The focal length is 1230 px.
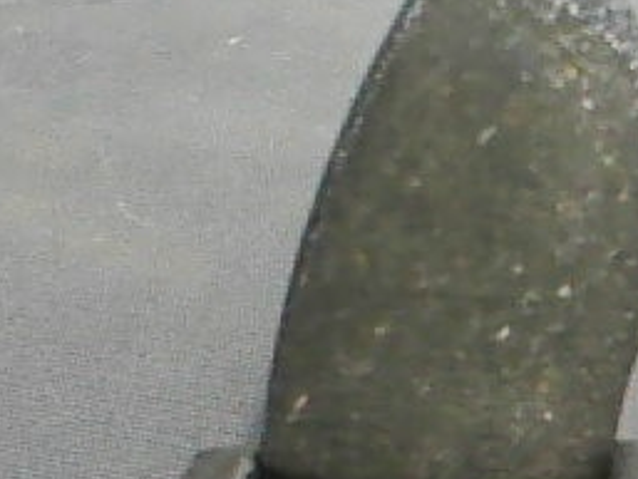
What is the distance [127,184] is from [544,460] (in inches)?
18.26

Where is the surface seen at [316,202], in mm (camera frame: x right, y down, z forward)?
(0, -4, 117)

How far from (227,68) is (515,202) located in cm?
54.0

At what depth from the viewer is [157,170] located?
57.1cm

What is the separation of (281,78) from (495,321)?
0.524 metres

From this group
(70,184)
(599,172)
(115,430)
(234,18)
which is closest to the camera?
(599,172)

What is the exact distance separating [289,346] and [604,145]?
35mm

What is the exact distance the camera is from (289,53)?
65.0cm

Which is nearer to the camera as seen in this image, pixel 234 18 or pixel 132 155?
pixel 132 155

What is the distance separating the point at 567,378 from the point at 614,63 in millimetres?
30

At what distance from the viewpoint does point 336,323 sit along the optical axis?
0.117m

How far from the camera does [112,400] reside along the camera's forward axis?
0.455 metres

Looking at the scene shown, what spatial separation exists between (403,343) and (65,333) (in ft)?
1.269

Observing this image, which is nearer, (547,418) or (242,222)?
(547,418)

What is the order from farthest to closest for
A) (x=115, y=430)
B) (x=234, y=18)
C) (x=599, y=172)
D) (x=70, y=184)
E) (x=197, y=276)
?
1. (x=234, y=18)
2. (x=70, y=184)
3. (x=197, y=276)
4. (x=115, y=430)
5. (x=599, y=172)

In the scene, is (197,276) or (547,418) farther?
(197,276)

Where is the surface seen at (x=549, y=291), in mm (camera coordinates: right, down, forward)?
(22, 5, 114)

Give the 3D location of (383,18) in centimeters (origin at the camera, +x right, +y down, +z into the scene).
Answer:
(3.5, -12.1, 67.0)

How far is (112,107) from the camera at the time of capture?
617 mm

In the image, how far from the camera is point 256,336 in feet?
1.561

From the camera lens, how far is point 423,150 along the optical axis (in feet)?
0.376

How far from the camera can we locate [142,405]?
0.452 meters

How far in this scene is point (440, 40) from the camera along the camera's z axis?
0.374 feet
